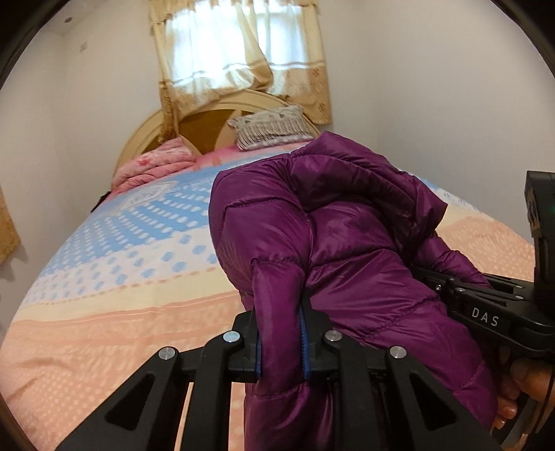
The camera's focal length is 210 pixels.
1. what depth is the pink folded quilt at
Approx. 1.111 m.
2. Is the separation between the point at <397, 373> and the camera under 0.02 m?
No.
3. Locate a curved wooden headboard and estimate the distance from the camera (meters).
<208, 115>, 1.403 m
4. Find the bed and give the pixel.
<114, 312>
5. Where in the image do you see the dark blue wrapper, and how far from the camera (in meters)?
This photo doesn't show any dark blue wrapper.
